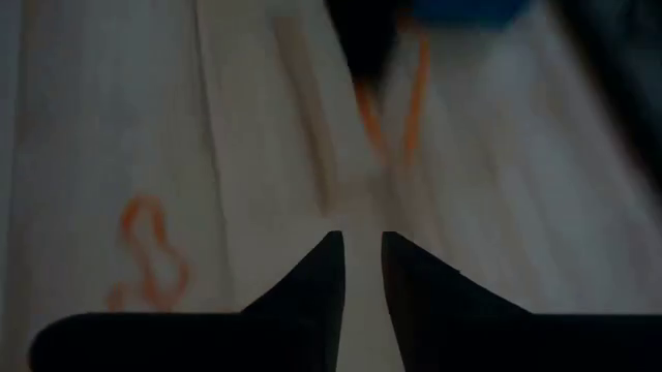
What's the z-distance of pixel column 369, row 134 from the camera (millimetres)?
290

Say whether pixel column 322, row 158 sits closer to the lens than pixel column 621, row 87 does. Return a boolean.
true

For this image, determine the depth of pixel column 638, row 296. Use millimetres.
275

